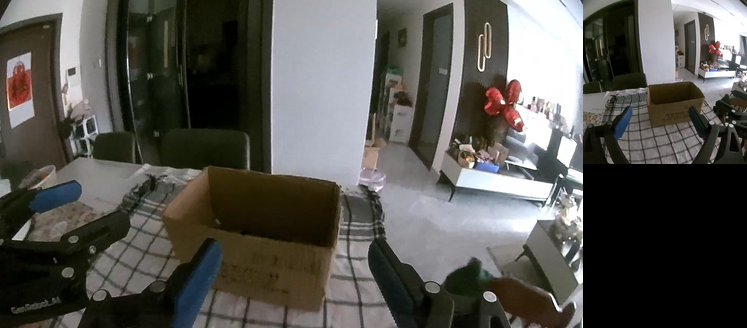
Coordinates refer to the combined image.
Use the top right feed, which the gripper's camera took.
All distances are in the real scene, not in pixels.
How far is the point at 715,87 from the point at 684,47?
2200mm

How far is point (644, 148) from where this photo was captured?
0.218 meters

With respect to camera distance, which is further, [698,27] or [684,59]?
[684,59]

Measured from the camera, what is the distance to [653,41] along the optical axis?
1.167 m

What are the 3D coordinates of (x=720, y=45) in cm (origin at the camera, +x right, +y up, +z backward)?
(197.3, 130.5, -201.7)

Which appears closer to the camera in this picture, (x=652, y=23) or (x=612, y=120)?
(x=612, y=120)

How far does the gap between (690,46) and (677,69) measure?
1632 millimetres

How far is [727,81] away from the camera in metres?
2.297

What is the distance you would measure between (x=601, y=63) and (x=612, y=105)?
1332mm

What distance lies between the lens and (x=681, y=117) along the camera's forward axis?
309 millimetres

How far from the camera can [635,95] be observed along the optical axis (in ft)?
1.812

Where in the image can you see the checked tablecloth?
(661, 138)

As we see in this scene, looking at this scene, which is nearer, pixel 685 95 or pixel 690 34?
pixel 685 95

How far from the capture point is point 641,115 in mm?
385

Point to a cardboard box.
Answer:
(674,102)

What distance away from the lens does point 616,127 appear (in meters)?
0.063

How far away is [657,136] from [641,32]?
4.461 ft

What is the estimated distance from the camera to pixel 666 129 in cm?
30.6

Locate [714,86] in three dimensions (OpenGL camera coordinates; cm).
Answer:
(147.8, -13.0, -199.1)
